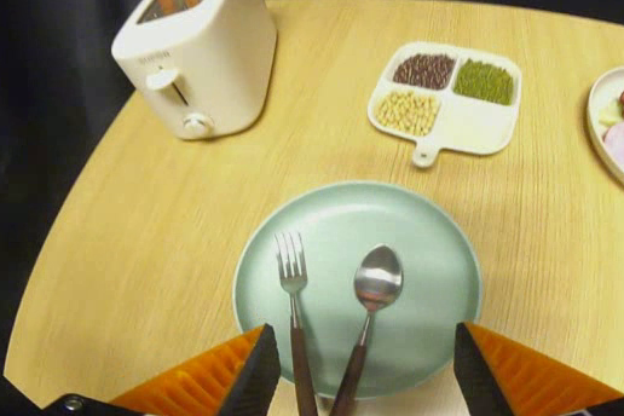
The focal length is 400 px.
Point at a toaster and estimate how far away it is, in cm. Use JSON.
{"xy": [192, 53], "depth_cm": 33.2}
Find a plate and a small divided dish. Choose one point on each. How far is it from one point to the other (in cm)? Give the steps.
Plate: at (348, 217), depth ≈ 37.0 cm
Small divided dish: at (472, 126), depth ≈ 41.7 cm
Difference in the image plane ≈ 16.8 cm
Depth difference = 41.7 − 37.0 = 4.7 cm
Distance = √(difference in the image plane² + depth difference²) = √(16.8² + 4.7²) = 17.4 cm
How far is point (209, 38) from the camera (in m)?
0.331
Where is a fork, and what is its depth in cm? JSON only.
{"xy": [289, 241], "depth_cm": 35.6}
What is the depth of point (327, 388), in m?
0.268
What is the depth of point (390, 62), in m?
0.492
